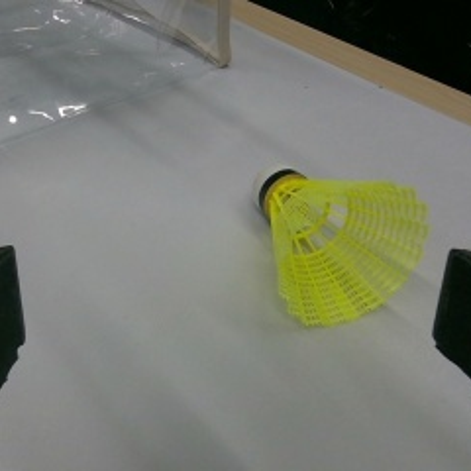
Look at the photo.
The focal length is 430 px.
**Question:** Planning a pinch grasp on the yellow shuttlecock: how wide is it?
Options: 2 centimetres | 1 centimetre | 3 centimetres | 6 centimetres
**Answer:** 6 centimetres

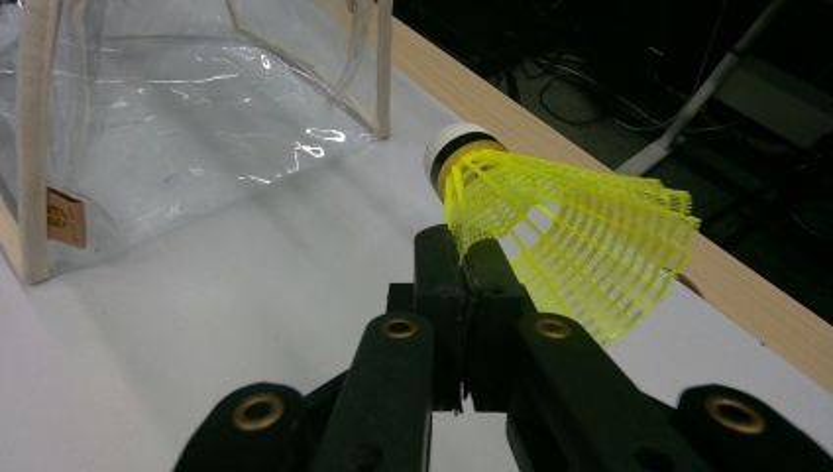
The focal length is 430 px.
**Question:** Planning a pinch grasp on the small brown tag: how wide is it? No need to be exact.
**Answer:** 2 centimetres

